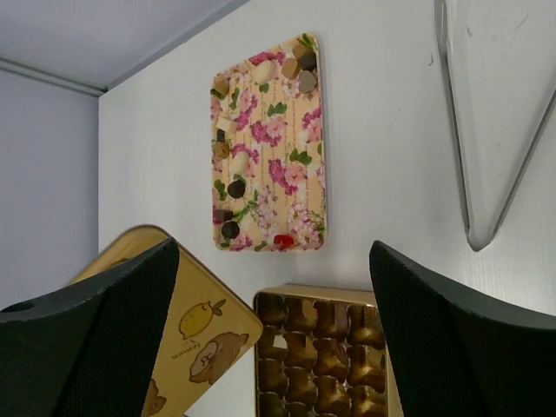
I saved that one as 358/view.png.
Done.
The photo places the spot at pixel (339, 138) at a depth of 43.6 centimetres.
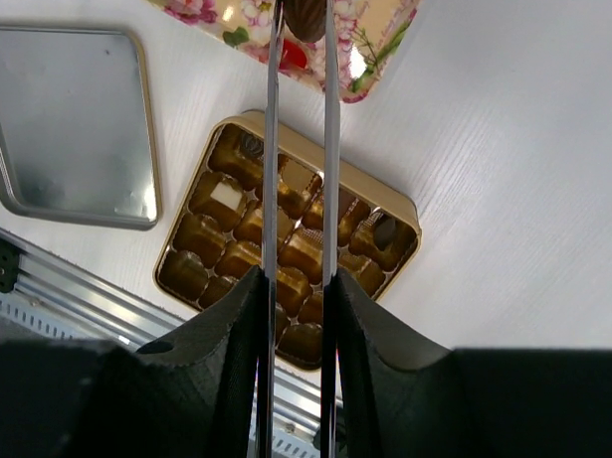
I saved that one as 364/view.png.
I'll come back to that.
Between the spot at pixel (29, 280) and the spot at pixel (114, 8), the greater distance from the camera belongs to the spot at pixel (29, 280).
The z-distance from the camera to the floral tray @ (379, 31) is 28.9 centimetres.
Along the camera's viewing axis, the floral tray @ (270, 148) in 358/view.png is 50.1 centimetres out.
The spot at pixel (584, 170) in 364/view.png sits 30.3 centimetres from the camera.
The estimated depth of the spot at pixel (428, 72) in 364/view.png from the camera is 29.6 centimetres.
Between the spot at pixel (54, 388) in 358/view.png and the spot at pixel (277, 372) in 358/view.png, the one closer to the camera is the spot at pixel (54, 388) in 358/view.png.
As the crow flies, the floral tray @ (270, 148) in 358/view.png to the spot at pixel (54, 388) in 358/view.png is 45.1 centimetres.
